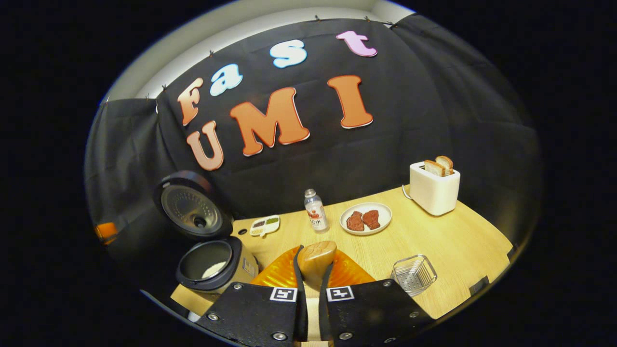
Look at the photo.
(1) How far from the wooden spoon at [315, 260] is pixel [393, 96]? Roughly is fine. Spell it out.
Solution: thirty-five inches
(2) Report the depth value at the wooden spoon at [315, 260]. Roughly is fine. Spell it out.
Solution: four inches
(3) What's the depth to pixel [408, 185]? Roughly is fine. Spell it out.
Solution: twenty-eight inches
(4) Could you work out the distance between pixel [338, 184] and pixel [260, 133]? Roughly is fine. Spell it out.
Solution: twenty inches
